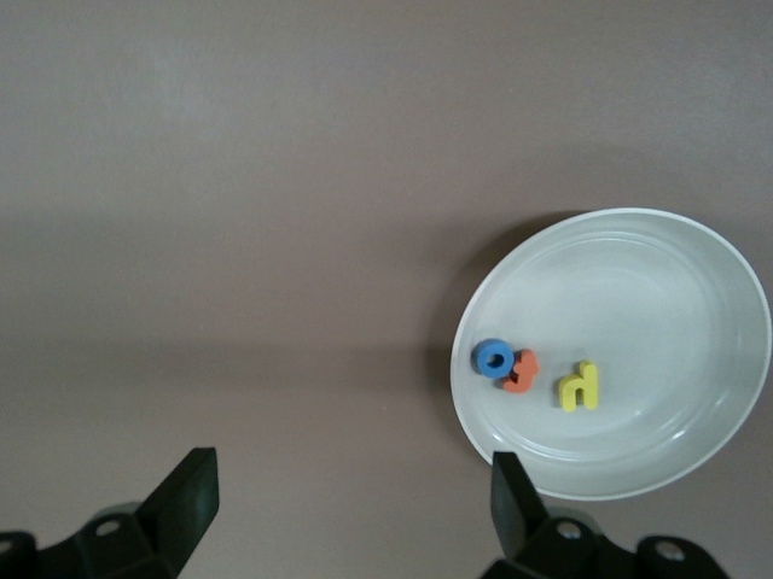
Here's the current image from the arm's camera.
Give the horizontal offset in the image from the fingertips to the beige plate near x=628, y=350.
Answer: Right: 7 inches
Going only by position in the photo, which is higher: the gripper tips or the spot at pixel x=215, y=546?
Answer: The gripper tips
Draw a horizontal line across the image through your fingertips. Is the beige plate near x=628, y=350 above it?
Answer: Yes
